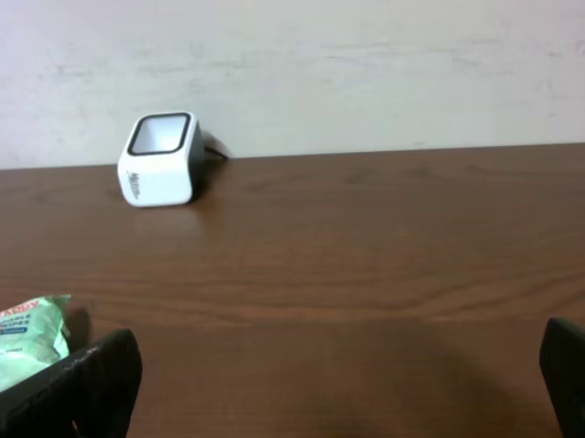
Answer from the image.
| gripper lateral delta to the pale green packet | Left 9.1 inches. |
| the pale green packet depth value | 10.8 inches. |
